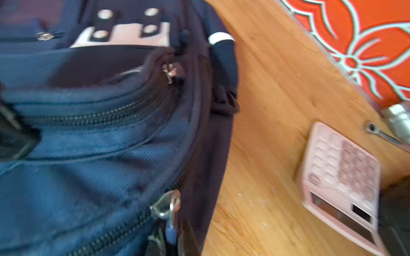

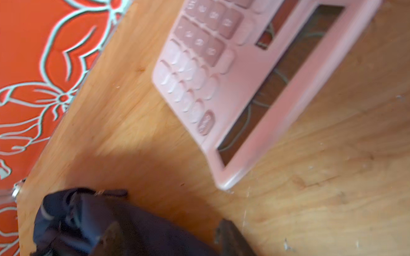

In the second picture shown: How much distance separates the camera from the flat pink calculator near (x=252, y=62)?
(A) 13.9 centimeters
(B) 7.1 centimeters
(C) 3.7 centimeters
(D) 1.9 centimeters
(A) 13.9 centimeters
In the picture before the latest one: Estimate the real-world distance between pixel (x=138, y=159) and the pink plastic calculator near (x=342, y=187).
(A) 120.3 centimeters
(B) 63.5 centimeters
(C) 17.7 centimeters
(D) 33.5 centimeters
(D) 33.5 centimeters
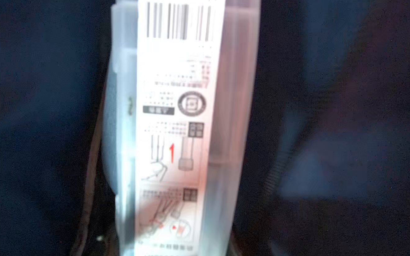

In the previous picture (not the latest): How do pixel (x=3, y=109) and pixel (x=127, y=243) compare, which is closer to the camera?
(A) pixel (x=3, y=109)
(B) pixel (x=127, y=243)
(B) pixel (x=127, y=243)
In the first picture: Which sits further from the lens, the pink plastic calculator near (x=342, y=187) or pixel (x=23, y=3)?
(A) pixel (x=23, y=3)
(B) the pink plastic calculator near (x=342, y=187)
(B) the pink plastic calculator near (x=342, y=187)
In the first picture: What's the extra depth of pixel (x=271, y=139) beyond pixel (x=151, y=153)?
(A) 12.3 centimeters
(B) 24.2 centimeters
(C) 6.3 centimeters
(B) 24.2 centimeters
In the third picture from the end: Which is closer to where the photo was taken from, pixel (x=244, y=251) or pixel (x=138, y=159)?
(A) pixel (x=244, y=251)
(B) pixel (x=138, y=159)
(B) pixel (x=138, y=159)
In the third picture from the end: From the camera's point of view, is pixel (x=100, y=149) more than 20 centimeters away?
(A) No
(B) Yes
(A) No
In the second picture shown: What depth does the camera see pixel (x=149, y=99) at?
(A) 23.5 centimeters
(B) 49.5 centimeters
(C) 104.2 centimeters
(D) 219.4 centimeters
(A) 23.5 centimeters
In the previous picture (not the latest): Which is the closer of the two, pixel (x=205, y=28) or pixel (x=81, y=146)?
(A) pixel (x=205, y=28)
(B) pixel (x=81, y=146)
(A) pixel (x=205, y=28)
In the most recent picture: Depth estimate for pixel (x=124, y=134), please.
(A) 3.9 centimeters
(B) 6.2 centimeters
(B) 6.2 centimeters
